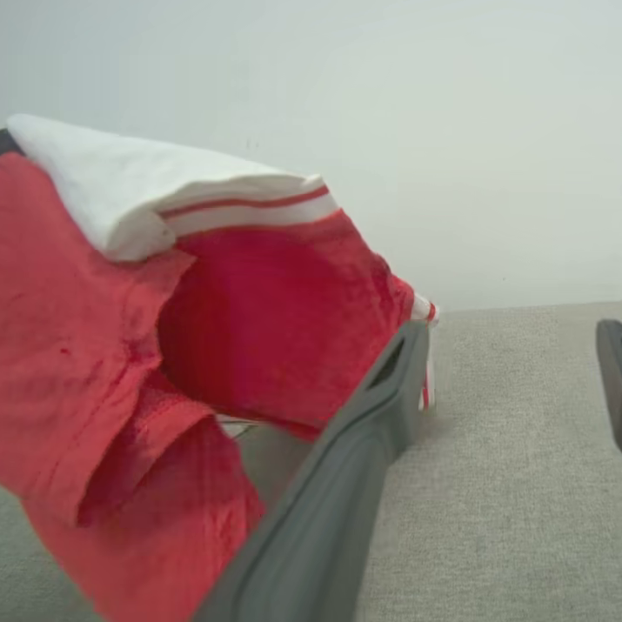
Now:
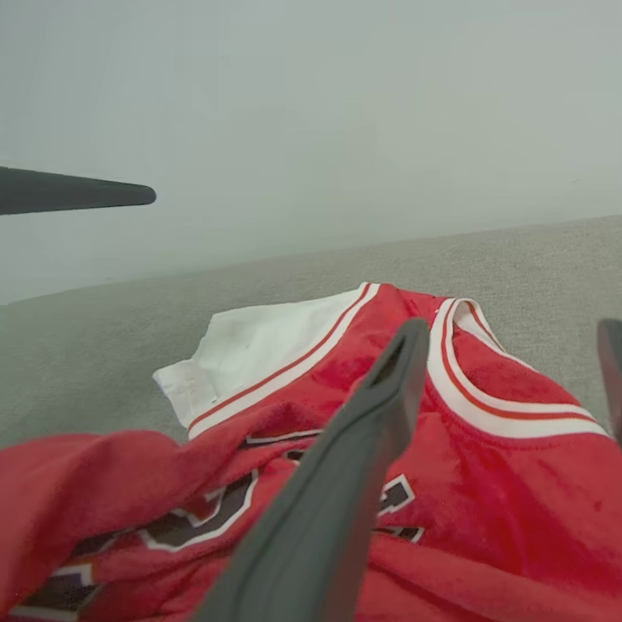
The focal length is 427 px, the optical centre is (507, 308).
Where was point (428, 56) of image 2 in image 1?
[426, 157]
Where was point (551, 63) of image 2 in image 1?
[532, 171]
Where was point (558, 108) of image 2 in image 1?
[536, 207]
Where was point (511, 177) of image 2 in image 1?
[492, 262]
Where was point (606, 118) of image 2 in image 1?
[577, 218]
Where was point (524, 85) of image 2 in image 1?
[507, 186]
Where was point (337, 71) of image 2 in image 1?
[344, 163]
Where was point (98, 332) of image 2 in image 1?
hidden
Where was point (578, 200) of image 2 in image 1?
[551, 285]
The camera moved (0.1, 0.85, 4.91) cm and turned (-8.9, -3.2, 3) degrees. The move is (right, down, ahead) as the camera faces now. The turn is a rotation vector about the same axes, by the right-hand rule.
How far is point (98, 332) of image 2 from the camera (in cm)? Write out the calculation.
Match in image 1: hidden, so can't triangulate
Depth by eye ≈ 36.9 cm
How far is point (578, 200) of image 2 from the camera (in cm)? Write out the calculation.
Match in image 1: (551, 285)
Lens distortion: small
Without the rotation = (551, 285) rotated by (8.9, 3.2, -3) degrees = (573, 214)
Parallax in y = 214 − 200 = 14 px
Pixels from centre = 214 − 308 = -94 px
Depth = (focal length × move down − pixels from centre × move ahead) ÷ parallax = (427 × 0.85 − (-94) × 4.91) ÷ 14 = (362.95 − (-461.54)) ÷ 14 = 824.49 ÷ 14 = 58.9 cm
